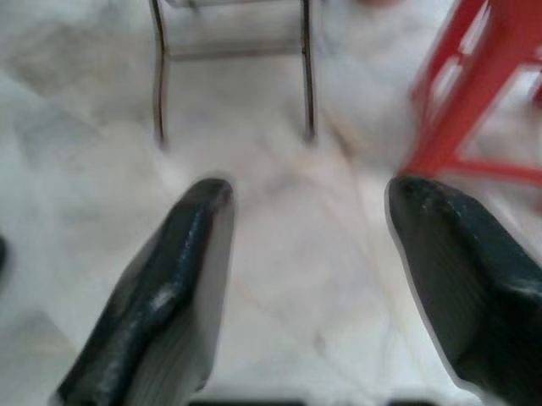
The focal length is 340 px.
Question: Depth of point (533, 206) from the viewer?
Answer: 81.1 cm

Question: Say whether point (323, 324) is located less than 100 cm from the camera that shot this.
Answer: yes

Question: Assess if point (70, 238) is at a larger distance from the camera than point (292, 389).
Answer: yes

Question: I need to know which is nearer the camera, point (178, 112) or point (283, 299).
Answer: point (283, 299)

Question: Could you estimate how far point (305, 241) is from the camera?
Answer: 79.5 cm

